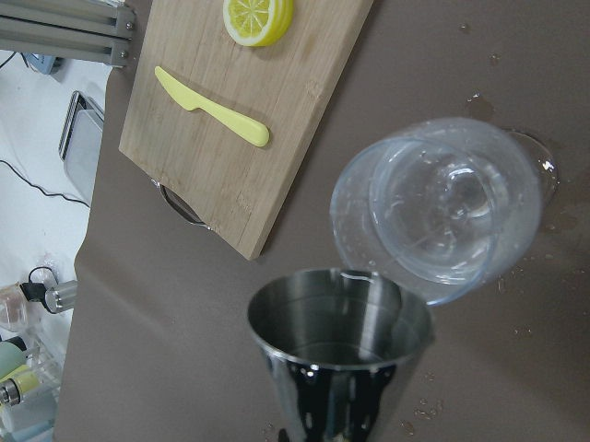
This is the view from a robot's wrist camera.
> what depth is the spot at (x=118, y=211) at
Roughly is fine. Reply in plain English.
The spot at (x=118, y=211) appears at a camera distance of 59 centimeters.
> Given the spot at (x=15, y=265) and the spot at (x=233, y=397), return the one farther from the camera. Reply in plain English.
Of the two, the spot at (x=15, y=265) and the spot at (x=233, y=397), the farther is the spot at (x=15, y=265).
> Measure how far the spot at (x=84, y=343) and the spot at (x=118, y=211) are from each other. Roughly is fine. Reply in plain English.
The vector from the spot at (x=84, y=343) to the spot at (x=118, y=211) has a length of 27 centimeters.
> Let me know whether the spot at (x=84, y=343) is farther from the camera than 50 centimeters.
yes
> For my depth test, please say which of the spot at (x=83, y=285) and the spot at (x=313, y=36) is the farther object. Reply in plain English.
From the camera's viewpoint, the farther of the spot at (x=83, y=285) and the spot at (x=313, y=36) is the spot at (x=83, y=285).
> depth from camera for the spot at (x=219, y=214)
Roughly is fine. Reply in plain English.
The spot at (x=219, y=214) sits 46 centimeters from the camera.
